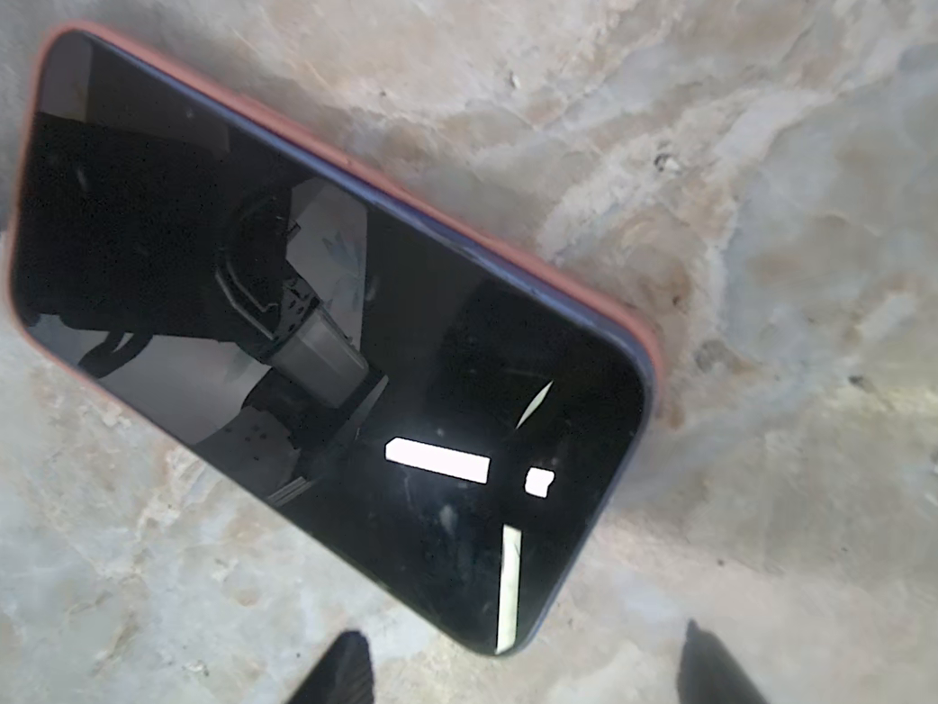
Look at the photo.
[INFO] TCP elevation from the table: 4 cm
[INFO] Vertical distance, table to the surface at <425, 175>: 0 cm
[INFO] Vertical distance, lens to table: 12 cm
